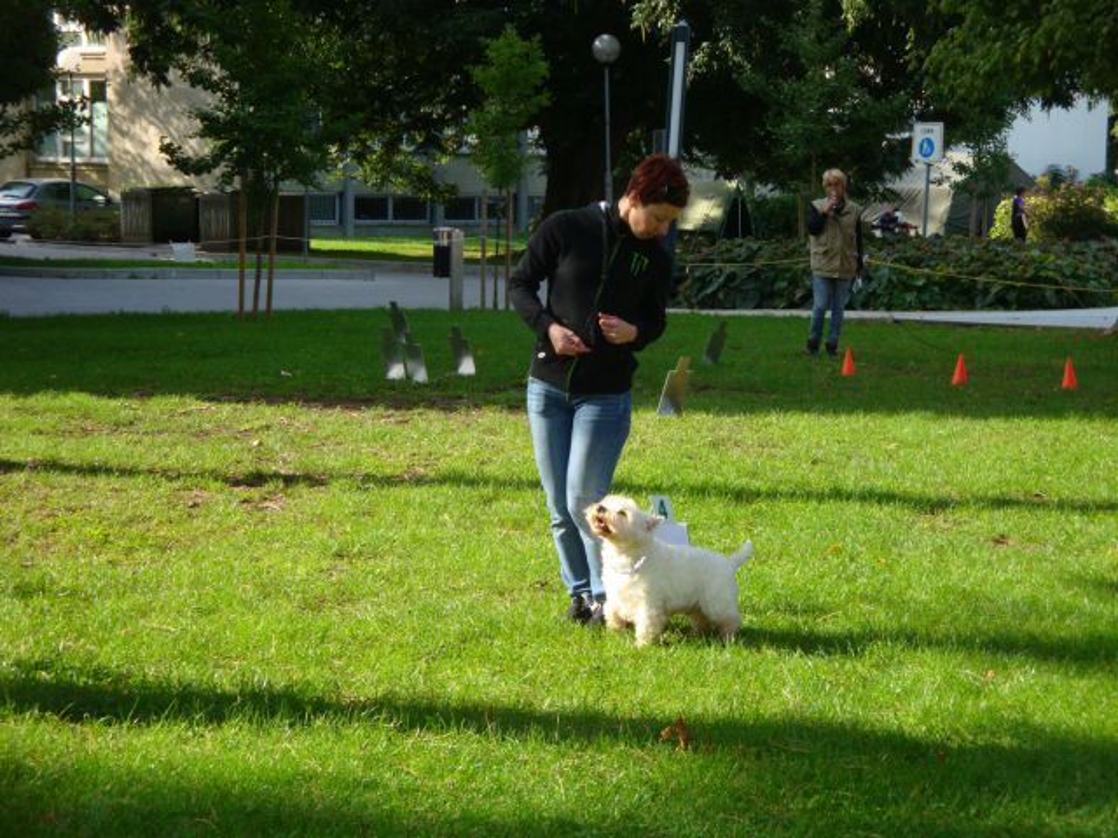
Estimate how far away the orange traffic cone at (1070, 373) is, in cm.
1504.3
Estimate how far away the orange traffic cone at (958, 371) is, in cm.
1538.3
